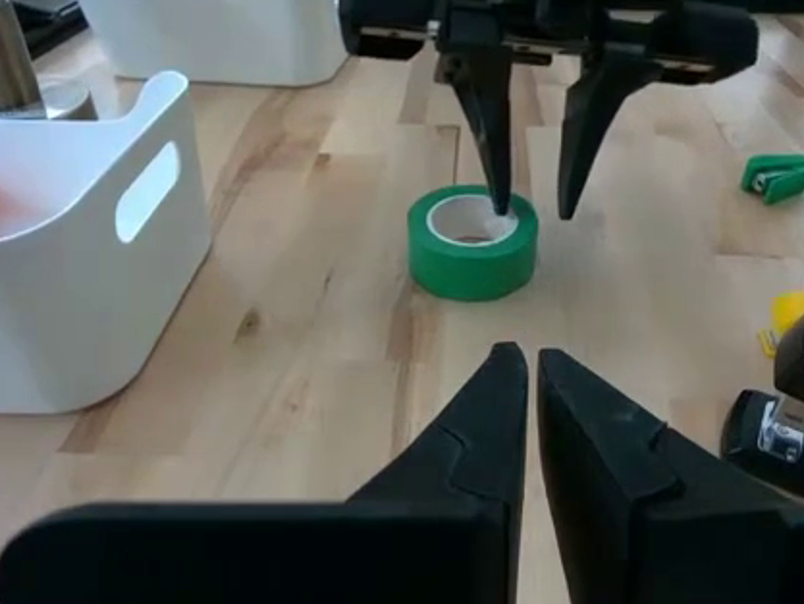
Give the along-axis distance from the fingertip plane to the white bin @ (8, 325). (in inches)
In the pointing direction, the distance still to close between the jaws and the white bin @ (8, 325) is 3.1 in.
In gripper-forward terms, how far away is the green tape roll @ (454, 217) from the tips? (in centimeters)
The forward distance from the fingertips along the tool axis to the green tape roll @ (454, 217) is 19.9 cm.
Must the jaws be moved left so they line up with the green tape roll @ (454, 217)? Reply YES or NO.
YES
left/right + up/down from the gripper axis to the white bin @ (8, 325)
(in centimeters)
To center the white bin @ (8, 325) on the tool axis, the gripper moves 15.7 cm left and 2.9 cm down.
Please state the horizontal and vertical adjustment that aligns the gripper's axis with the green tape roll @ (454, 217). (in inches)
The in-plane displacement from the gripper axis to the green tape roll @ (454, 217) amounts to 0.8 in left and 1.1 in down.
